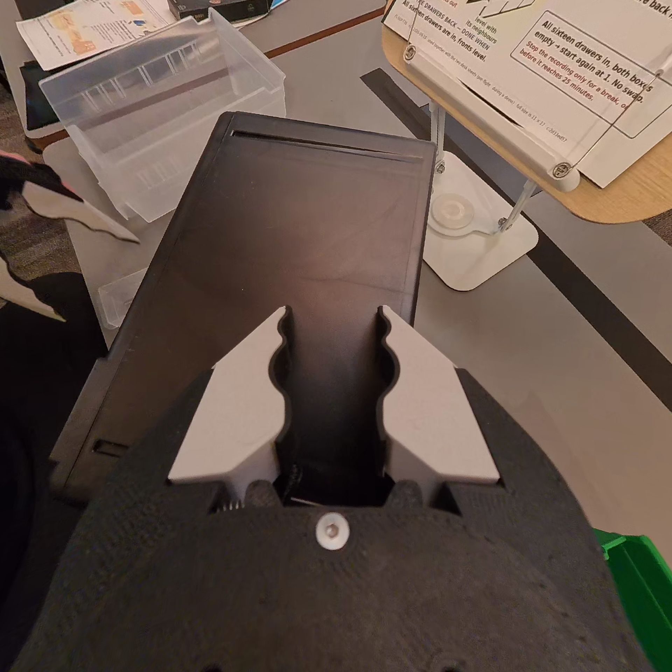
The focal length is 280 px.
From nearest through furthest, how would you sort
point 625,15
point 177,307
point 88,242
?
1. point 177,307
2. point 625,15
3. point 88,242

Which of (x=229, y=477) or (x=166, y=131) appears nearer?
(x=229, y=477)

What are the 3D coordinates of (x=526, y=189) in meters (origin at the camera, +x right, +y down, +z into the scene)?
(0.204, -0.156, 0.301)

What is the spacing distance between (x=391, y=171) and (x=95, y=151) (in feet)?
1.870

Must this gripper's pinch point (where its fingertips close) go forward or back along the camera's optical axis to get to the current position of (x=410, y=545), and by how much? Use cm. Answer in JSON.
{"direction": "back", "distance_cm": 10.5}

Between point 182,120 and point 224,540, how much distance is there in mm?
680

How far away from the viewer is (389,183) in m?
0.184

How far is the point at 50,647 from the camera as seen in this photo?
0.040 meters

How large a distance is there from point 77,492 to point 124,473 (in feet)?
0.349

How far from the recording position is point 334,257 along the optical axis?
0.544ft

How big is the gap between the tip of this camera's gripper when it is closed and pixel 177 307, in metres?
0.089

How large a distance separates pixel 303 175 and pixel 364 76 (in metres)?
0.528

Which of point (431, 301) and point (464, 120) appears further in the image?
point (431, 301)

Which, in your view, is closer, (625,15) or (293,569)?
(293,569)

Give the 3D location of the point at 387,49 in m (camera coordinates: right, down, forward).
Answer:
(0.057, -0.317, 0.312)

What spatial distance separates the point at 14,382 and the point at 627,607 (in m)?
0.703

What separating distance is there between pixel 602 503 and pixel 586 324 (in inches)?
8.39

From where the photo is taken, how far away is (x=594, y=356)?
0.360 metres

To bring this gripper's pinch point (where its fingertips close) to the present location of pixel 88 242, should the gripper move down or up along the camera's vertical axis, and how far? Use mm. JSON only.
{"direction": "up", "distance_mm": 129}

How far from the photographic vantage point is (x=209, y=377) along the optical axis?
0.288ft

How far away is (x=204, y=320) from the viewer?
0.507 feet

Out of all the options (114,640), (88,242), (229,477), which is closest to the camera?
(114,640)

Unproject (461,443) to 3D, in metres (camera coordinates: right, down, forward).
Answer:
(0.031, 0.026, 0.069)

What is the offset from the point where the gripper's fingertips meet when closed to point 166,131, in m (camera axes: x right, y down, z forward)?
(-0.304, -0.350, 0.352)

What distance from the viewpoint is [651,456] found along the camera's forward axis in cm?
32.2

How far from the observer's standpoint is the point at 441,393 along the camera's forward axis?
0.083m

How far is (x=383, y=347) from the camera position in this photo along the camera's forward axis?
10.4 centimetres
